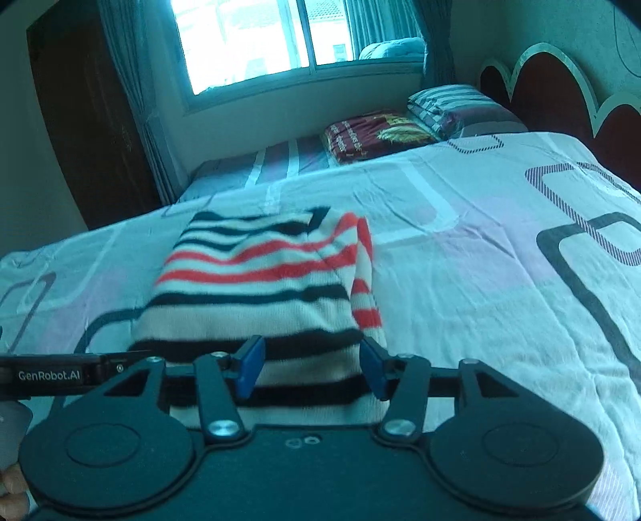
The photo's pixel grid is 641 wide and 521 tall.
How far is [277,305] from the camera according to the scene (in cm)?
21.4

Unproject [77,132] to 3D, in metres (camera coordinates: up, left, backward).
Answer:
(1.065, 1.817, -1.530)

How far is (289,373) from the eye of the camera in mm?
187

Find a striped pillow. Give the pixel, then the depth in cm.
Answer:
(457, 106), 116.3 cm

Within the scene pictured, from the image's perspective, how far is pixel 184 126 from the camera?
1.680m

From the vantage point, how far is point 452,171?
427 millimetres

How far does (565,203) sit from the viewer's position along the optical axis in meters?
0.311

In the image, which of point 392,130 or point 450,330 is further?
point 392,130

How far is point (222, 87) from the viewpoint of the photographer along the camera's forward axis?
1.598 meters

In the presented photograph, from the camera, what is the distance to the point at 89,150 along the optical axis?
164.4 centimetres

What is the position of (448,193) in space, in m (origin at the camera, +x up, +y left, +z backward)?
(0.112, -0.190, -0.383)

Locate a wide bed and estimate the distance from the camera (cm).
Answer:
(501, 281), 24.9 cm

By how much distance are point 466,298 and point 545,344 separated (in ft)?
0.288

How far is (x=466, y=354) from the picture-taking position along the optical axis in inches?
8.00

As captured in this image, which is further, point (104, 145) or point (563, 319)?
point (104, 145)

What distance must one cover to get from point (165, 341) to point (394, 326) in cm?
18.5

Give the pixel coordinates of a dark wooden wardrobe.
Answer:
(79, 120)

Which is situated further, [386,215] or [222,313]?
[386,215]

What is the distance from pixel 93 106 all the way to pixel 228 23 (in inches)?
44.14

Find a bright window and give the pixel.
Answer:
(260, 44)

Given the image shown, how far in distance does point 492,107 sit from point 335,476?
5.229 ft
